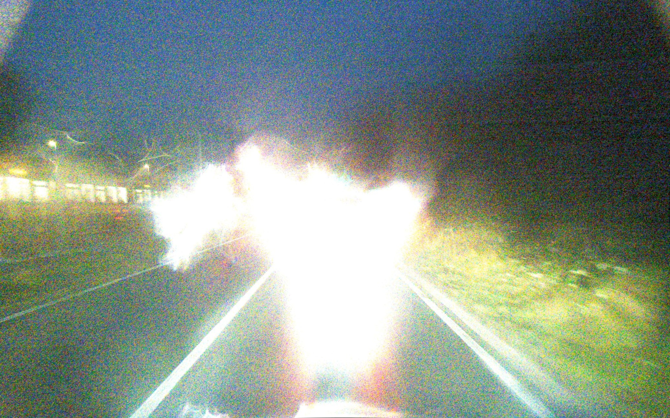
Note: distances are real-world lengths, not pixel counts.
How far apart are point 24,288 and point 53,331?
325 cm

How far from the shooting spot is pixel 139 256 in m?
15.4

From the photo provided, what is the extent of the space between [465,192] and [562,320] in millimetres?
14271

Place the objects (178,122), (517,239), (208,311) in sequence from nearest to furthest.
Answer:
(208,311), (517,239), (178,122)

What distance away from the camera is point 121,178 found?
131 feet

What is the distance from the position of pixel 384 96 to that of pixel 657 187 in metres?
31.0

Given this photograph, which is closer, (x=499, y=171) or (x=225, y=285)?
(x=225, y=285)

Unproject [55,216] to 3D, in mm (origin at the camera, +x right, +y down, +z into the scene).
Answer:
(-15125, 545, 29936)

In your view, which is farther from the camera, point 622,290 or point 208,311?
point 208,311

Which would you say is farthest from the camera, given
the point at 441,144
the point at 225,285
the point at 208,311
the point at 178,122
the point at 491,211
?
the point at 441,144

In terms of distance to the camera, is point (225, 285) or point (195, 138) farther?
point (195, 138)

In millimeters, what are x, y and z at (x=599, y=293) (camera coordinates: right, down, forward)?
(3227, 1039, 7012)

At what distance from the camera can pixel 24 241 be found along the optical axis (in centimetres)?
1633

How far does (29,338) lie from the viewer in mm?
6478

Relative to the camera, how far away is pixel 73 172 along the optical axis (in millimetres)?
32362

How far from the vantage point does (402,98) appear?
4052 centimetres

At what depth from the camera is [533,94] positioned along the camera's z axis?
74.5 ft

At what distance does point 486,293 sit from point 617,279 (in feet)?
7.15

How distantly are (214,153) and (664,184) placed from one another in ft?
78.8

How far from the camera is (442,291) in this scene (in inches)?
377

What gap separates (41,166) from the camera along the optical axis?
93.9 ft

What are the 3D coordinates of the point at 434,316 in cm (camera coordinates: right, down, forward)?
(130, 147, 783)

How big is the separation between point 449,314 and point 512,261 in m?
3.34
